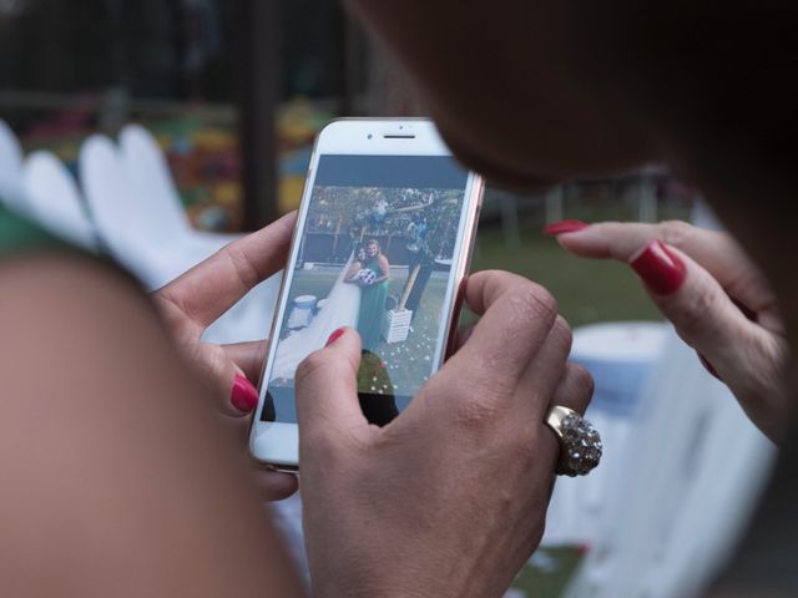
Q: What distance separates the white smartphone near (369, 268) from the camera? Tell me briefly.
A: Its depth is about 0.70 m.
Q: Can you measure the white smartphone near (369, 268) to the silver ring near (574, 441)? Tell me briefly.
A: It comes to 0.13 m.
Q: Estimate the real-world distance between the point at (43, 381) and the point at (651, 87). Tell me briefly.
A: About 0.18 m, straight-line.
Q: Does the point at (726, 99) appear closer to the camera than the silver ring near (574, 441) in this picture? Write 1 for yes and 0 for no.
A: 1
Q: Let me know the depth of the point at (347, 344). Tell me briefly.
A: That's 0.63 m.
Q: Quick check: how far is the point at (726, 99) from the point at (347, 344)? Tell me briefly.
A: Roughly 0.23 m.
